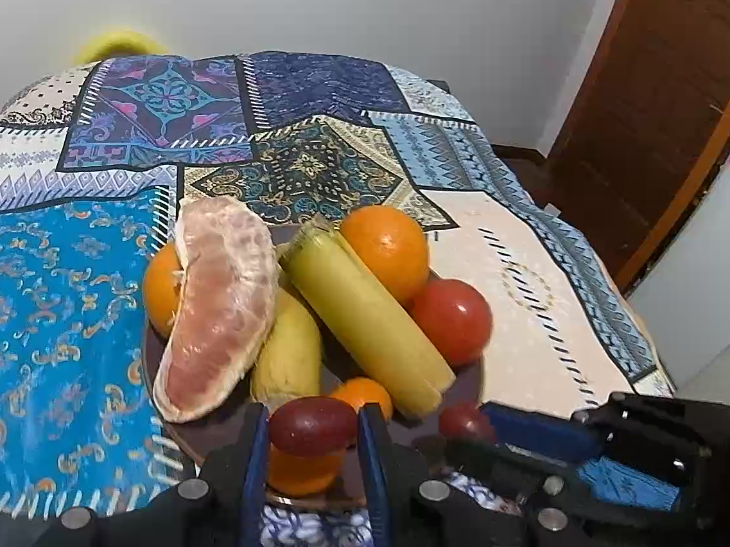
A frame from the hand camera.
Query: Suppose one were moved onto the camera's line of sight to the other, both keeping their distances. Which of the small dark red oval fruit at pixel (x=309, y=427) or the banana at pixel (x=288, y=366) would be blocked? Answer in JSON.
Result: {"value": "the banana"}
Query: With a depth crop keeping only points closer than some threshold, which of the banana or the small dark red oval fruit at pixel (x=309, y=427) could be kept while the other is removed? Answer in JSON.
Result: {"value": "the small dark red oval fruit"}
